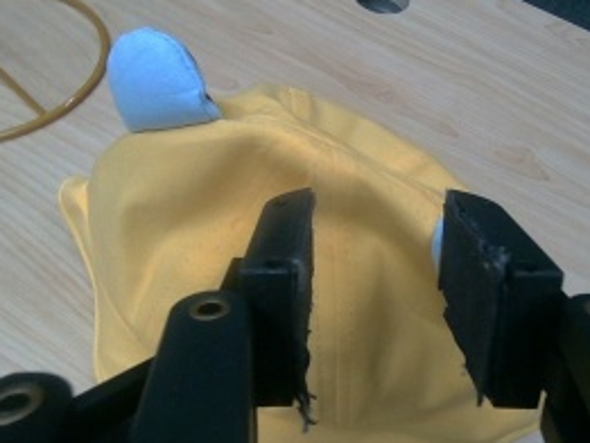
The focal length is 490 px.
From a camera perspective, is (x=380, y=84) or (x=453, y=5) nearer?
(x=380, y=84)

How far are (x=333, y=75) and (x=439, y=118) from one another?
8.4cm

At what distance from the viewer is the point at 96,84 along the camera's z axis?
33.9 cm

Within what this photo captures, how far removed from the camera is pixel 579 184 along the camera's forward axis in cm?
32.0

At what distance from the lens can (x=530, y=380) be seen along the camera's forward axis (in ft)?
0.249

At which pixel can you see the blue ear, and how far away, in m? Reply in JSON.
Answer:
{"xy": [154, 80], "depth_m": 0.139}

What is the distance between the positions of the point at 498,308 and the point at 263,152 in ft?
0.246

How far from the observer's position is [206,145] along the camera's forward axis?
13.4cm

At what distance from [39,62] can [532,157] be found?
348mm

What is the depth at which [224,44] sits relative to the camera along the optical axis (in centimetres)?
37.0

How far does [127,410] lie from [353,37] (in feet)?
1.204

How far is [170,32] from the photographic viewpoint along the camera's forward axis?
0.373 m

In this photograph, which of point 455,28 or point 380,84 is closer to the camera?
point 380,84

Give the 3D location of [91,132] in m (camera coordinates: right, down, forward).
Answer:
(-0.128, -0.057, 0.318)

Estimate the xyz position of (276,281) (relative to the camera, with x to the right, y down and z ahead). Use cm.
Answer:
(-0.3, 0.9, 7.4)

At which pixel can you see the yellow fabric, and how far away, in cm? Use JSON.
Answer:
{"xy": [191, 200], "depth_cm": 14.3}

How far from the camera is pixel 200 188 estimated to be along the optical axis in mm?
140

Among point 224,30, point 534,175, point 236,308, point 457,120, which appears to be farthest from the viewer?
point 224,30

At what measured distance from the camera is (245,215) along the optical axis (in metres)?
0.140
